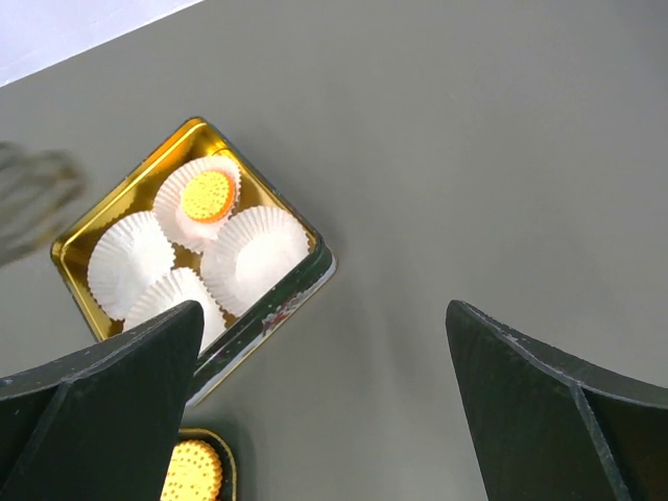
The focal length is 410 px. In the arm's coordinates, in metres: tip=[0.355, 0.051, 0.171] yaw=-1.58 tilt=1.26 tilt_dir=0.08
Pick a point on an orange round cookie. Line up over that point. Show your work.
Orange round cookie: at (207, 195)
Going straight down, the gripper lands at: (385, 360)
Gap right in the image ≈ -0.145 m
Gap up in the image ≈ 0.141 m
Image right, in the arm's axes = (cos(yaw), sin(yaw)) = (cos(-1.58), sin(-1.58)) = (-0.009, -1.000)
Image up, in the arm's axes = (-sin(yaw), cos(yaw)) = (1.000, -0.009)
Move = gap right * image right + gap up * image up = -0.145 * (-0.009, -1.000) + 0.141 * (1.000, -0.009) = (0.142, 0.144) m
Goal = tip + move = (0.355, 0.051) + (0.142, 0.144) = (0.497, 0.195) m
Distance to move = sqrt(0.142^2 + 0.144^2) = 0.202 m
Lined up to begin with (within 0.02 m)? 0.202 >= 0.02, so no
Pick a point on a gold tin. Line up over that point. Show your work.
Gold tin: at (195, 140)
Going straight down, the gripper lands at: (385, 360)
Gap right in the image ≈ -0.152 m
Gap up in the image ≈ 0.187 m
Image right, in the arm's axes = (cos(yaw), sin(yaw)) = (cos(-1.58), sin(-1.58)) = (-0.009, -1.000)
Image up, in the arm's axes = (-sin(yaw), cos(yaw)) = (1.000, -0.009)
Move = gap right * image right + gap up * image up = -0.152 * (-0.009, -1.000) + 0.187 * (1.000, -0.009) = (0.188, 0.150) m
Goal = tip + move = (0.355, 0.051) + (0.188, 0.150) = (0.543, 0.201) m
Distance to move = sqrt(0.188^2 + 0.150^2) = 0.241 m
Lined up to begin with (within 0.02 m)? 0.241 >= 0.02, so no
